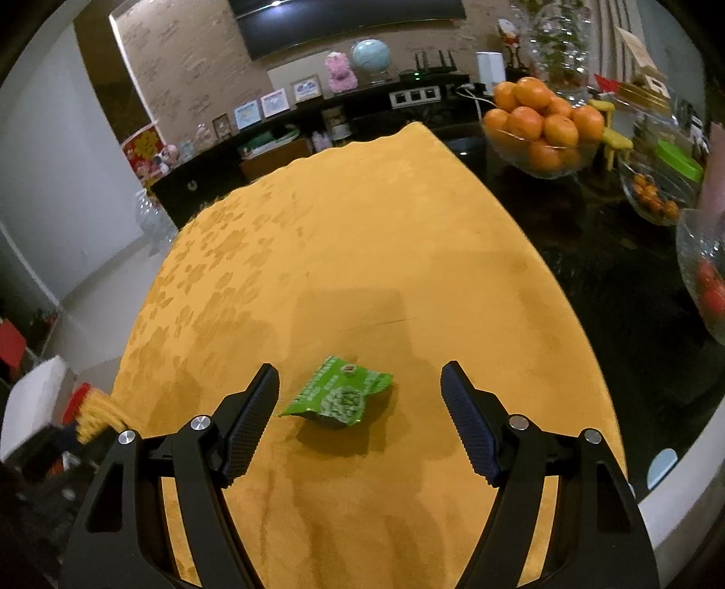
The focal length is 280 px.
Prompt: Give an estimate of the distance between the surface at (x=300, y=478) and the surface at (x=128, y=374). No need to be exact.
Response: About 28 cm.

Prompt: How much farther from the viewer is the surface at (x=231, y=321) than the surface at (x=484, y=358)? No need to be exact.
Response: About 9 cm.

Prompt: Does the surface at (x=270, y=370) or the surface at (x=147, y=381) sit farther from the camera?
Response: The surface at (x=147, y=381).

Prompt: Could you estimate how far the surface at (x=300, y=478) is from the camera? No need to be exact.
Response: About 15 cm.

